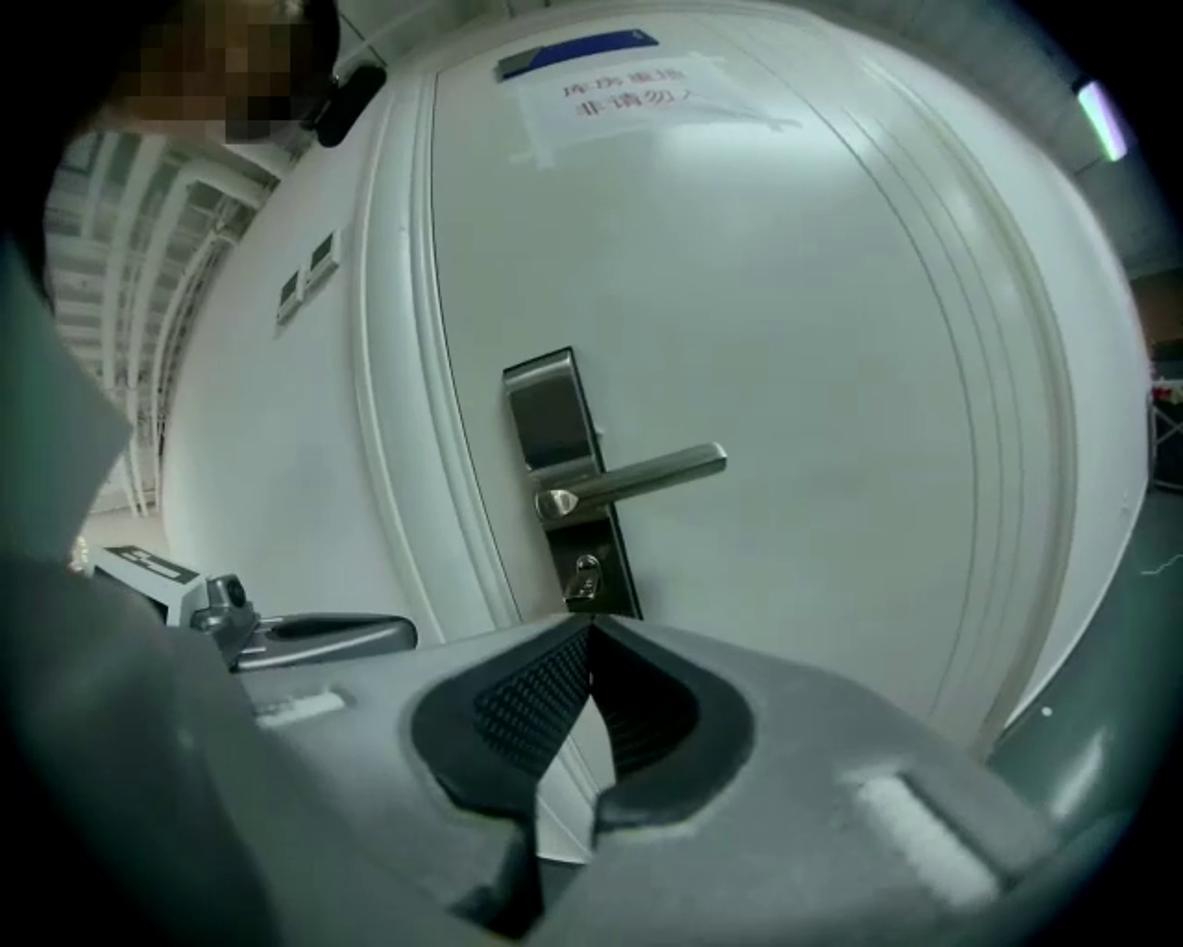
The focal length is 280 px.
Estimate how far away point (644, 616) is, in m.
0.249
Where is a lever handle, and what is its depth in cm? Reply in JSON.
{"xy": [688, 465], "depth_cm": 16.7}
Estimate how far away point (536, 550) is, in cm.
26.3
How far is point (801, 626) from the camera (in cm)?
22.3
